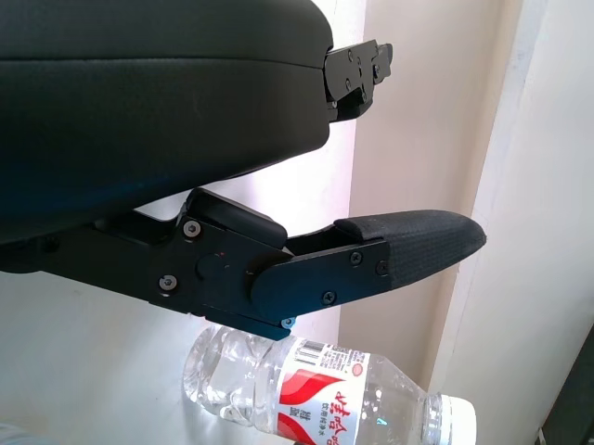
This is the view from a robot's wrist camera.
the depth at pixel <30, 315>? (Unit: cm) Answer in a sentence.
From the viewpoint of this photo, pixel <30, 315> is 9.0 cm away.
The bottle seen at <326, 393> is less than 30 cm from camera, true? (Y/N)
Y
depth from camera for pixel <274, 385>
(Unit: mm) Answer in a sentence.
From the lens, pixel <274, 385> is about 146 mm away.
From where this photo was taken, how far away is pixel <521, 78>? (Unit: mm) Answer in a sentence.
From where the picture was taken, pixel <521, 78> is about 370 mm away.
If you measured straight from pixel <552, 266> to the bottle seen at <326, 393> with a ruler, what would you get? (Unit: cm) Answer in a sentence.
The bottle seen at <326, 393> lies at a distance from pixel <552, 266> of about 62.0 cm.
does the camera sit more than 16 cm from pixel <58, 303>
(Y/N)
N
